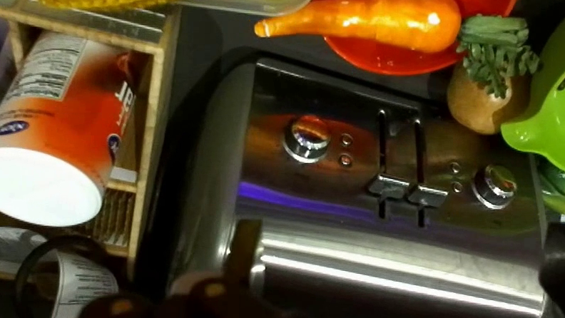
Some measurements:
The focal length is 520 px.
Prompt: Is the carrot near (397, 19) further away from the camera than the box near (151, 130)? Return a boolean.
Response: false

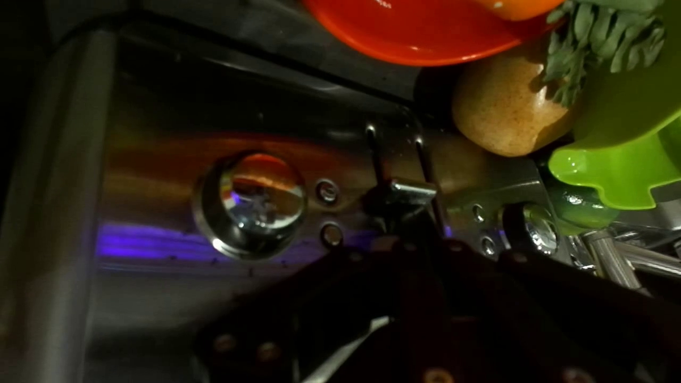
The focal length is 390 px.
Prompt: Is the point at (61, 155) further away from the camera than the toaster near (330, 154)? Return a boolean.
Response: false

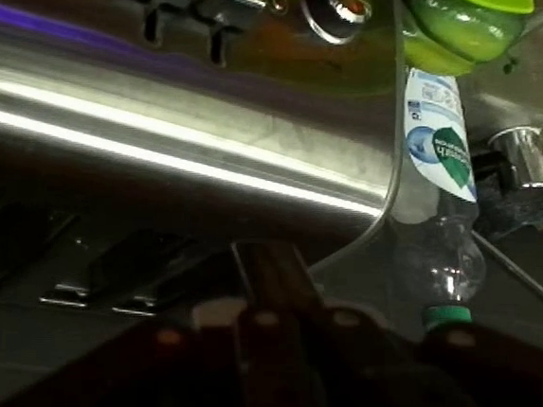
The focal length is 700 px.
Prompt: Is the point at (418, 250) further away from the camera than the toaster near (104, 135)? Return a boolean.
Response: true

